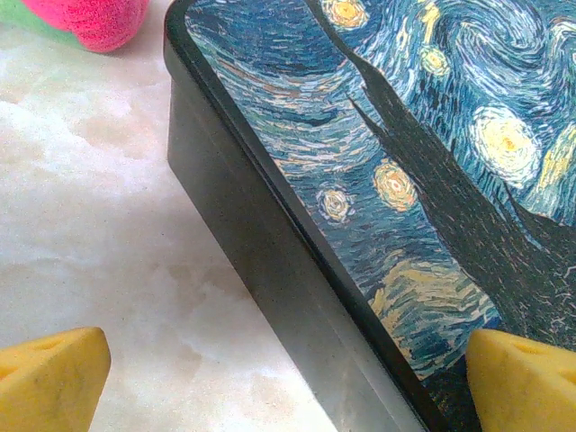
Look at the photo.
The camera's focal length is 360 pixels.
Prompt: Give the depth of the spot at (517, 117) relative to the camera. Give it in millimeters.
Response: 130mm

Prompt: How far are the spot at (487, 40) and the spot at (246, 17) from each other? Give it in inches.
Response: 3.8in

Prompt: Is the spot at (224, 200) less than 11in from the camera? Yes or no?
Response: yes

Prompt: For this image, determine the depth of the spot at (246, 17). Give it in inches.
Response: 4.1in

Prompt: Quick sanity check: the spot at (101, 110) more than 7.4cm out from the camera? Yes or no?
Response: yes

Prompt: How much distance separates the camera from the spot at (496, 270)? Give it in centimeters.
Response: 10.7cm

